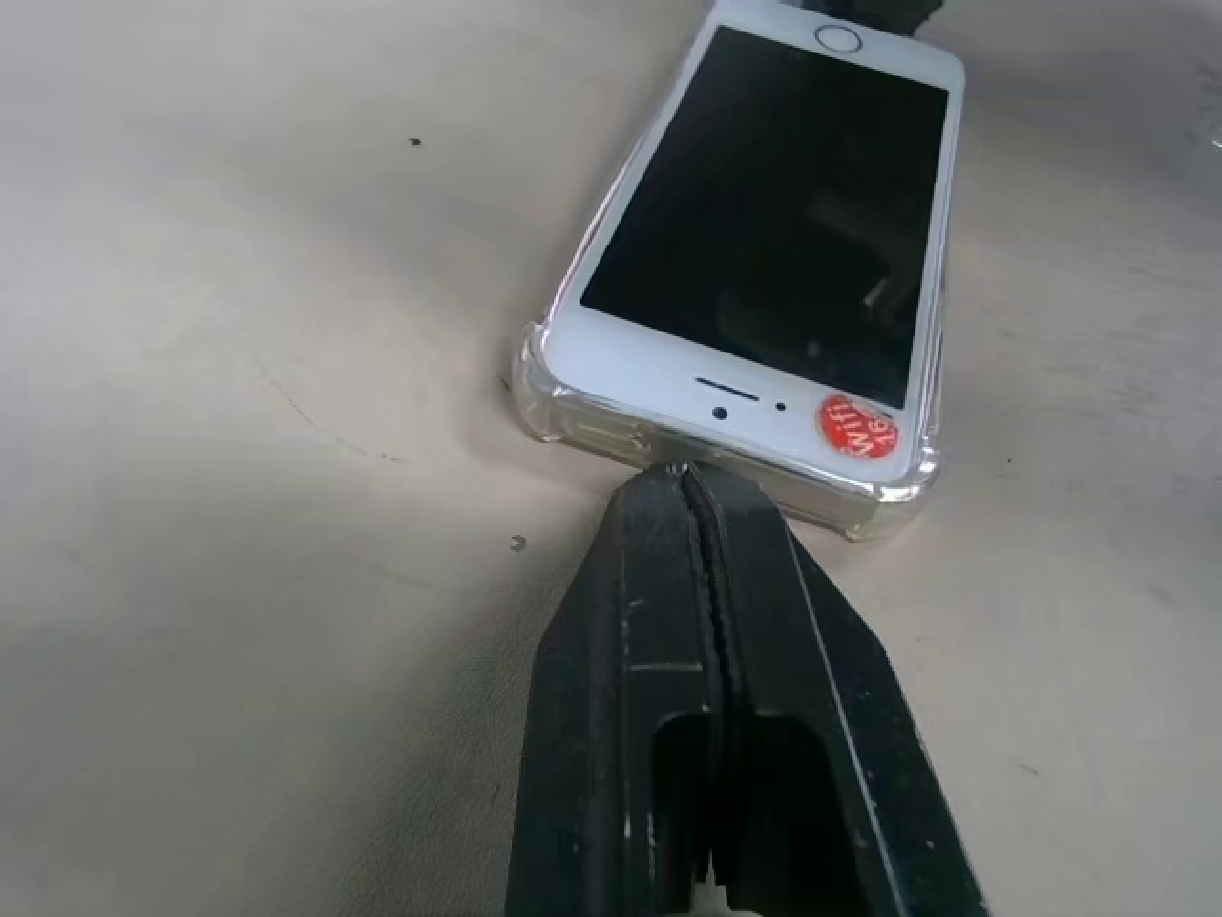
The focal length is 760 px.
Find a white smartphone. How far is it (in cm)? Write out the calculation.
Position in the image: (749, 300)
Opposite edges: (614, 187), (940, 277)
Apparent size = sqrt((940 - 614)^2 + (277 - 187)^2) = 338 px
Physical size: about 5.6 cm
Distance = focal length * physical size / apparent size = 760 * 5.6 / 338 = 12.6 cm
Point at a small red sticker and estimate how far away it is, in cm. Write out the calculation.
Position in the image: (860, 430)
Opposite edges: (817, 412), (893, 448)
Apparent size = sqrt((893 - 817)^2 + (448 - 412)^2) = 84 px
Physical size: about 1.2 cm
Distance = focal length * physical size / apparent size = 760 * 1.2 / 84 = 10.9 cm
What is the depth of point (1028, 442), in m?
0.122
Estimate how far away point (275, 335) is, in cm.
11.3
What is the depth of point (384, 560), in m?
0.098
